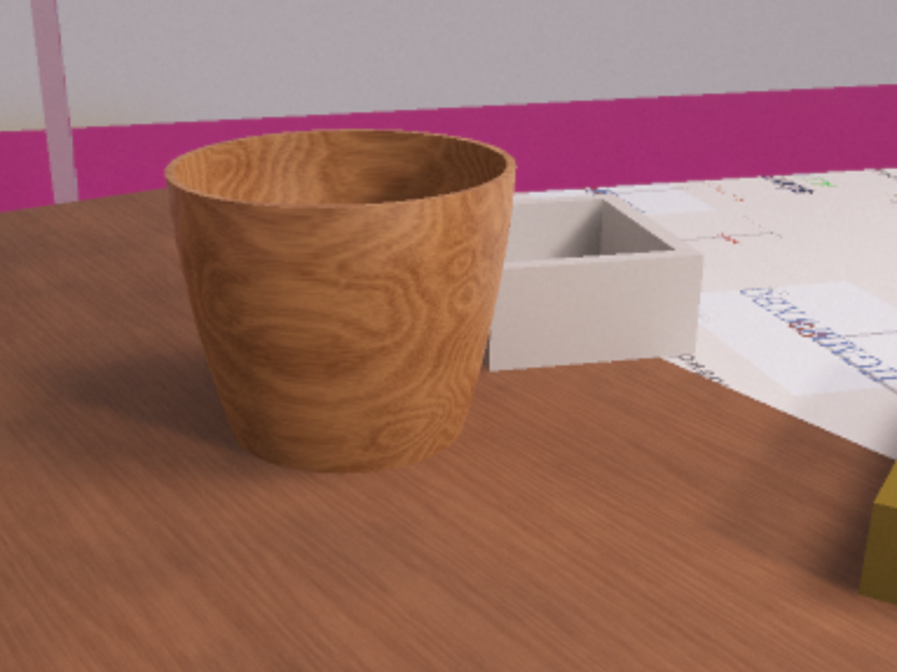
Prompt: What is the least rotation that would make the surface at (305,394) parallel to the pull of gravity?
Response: 12°

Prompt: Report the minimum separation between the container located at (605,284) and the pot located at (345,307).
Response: 0.7 in

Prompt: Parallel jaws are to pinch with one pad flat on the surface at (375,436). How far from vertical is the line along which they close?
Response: 76°

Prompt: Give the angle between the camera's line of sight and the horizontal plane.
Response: 21°

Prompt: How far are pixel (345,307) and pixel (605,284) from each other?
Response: 5.2 in

